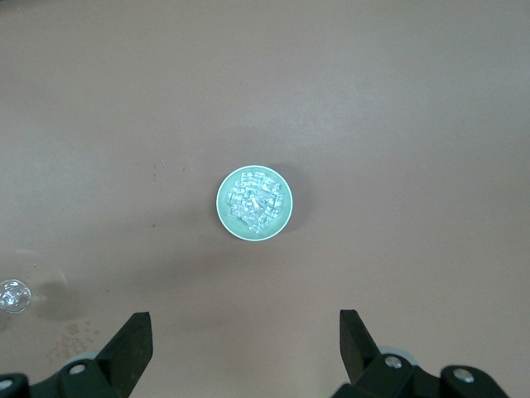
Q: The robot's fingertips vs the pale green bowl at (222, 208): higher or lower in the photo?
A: The robot's fingertips are lower in the photo.
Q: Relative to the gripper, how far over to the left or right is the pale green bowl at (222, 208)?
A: Roughly 7 cm left for the pale green bowl.
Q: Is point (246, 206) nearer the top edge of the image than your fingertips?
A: Yes.
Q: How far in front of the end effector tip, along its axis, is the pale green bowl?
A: I'd say 42 cm.
